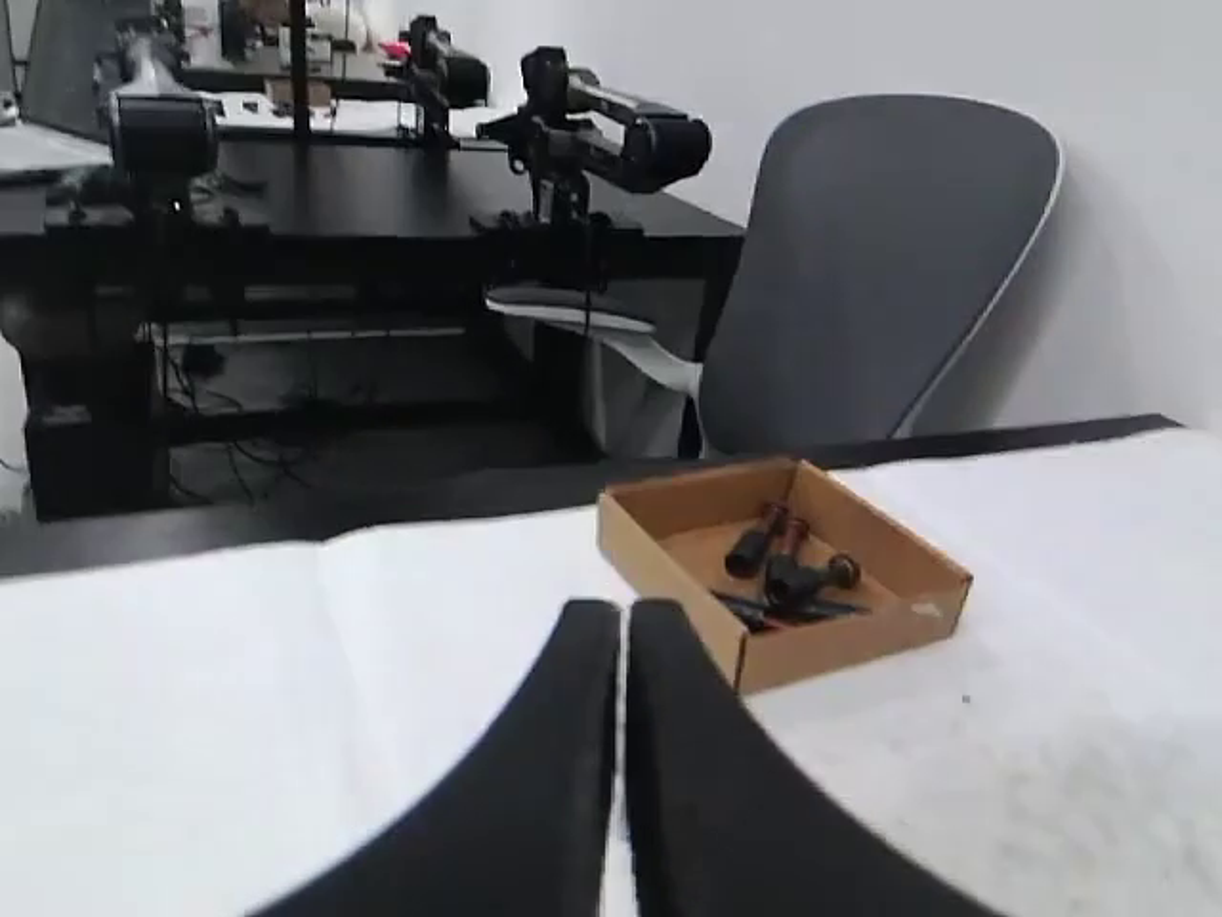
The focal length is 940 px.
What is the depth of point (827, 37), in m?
1.331
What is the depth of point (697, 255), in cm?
146.9
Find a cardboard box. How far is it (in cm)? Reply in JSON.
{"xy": [690, 526], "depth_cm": 59.8}
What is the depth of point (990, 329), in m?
1.092
